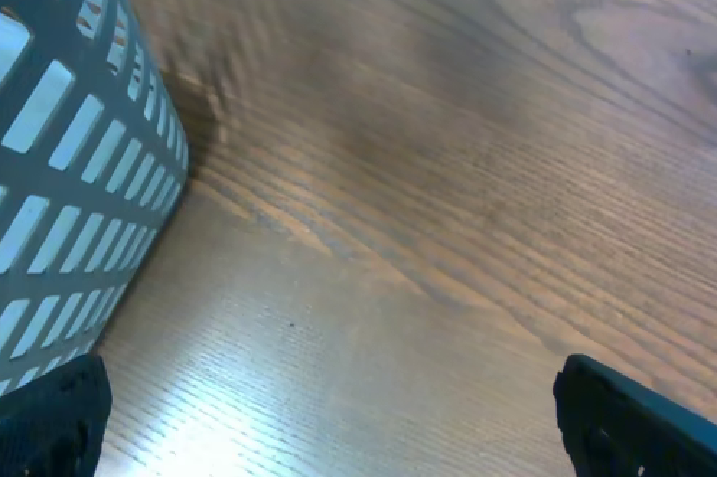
Q1. Question for the scene: gripper goes 2 cm ahead in its facing direction — is the grey basket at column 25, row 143 still beyond it? Answer yes or no.
A1. Yes

Q2. alignment move for the grey basket? A rough figure will do.
A2. I'd say 8 cm to the left and 4 cm up.

